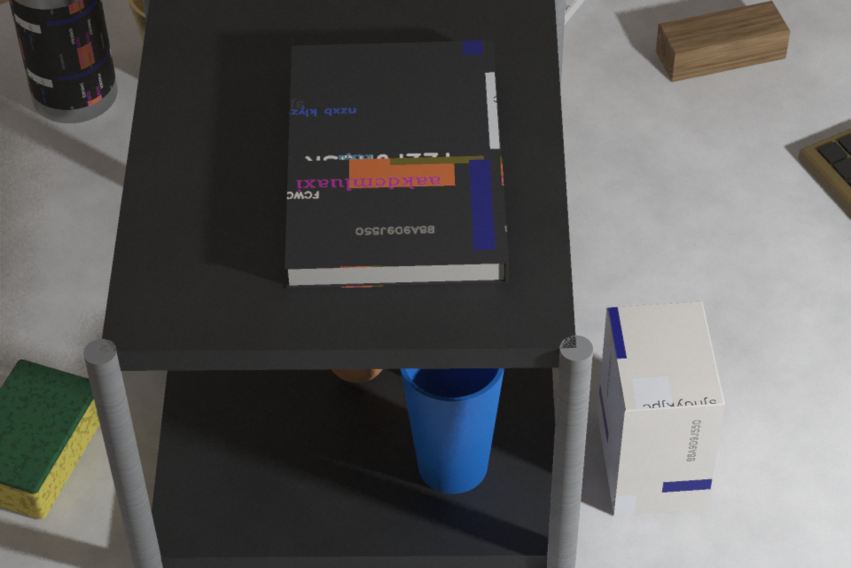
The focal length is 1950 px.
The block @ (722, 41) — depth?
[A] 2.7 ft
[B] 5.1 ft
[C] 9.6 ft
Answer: B
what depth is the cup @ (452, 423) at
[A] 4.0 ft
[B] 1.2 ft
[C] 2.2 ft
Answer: A
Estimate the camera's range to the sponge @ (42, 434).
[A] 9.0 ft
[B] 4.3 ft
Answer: B
